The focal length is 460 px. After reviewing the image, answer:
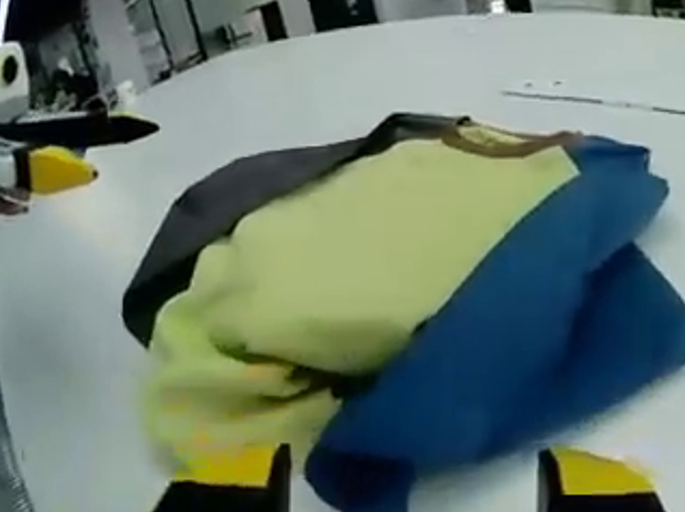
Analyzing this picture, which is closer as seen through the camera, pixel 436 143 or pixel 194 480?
pixel 194 480

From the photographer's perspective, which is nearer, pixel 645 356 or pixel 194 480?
pixel 194 480

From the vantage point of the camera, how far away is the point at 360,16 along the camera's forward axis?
8.088 ft

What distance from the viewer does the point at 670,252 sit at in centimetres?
20.5

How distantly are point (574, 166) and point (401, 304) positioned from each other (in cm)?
17.8

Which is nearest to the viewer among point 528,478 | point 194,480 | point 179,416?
point 194,480

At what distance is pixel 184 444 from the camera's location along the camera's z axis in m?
0.175

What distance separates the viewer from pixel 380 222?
0.288 meters

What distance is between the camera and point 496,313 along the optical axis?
0.529 feet

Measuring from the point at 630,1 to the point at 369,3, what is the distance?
1.604 metres

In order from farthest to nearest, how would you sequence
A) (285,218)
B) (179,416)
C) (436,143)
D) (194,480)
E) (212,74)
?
(212,74)
(436,143)
(285,218)
(179,416)
(194,480)

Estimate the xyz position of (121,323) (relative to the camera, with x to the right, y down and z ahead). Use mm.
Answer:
(-166, 51, 310)

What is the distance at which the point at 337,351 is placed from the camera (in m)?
0.173

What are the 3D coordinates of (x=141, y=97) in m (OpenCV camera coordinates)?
(-0.694, -0.518, 1.365)

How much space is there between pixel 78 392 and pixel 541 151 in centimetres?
37.2

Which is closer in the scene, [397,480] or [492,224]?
[397,480]

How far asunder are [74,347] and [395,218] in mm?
263

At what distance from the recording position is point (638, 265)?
19.2 centimetres

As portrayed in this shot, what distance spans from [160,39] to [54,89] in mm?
1712

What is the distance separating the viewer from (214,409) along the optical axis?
182 millimetres

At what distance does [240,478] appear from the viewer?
0.091m

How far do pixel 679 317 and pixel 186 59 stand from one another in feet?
22.215

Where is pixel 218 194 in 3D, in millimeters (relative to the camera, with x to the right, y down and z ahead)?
(-105, -51, 373)
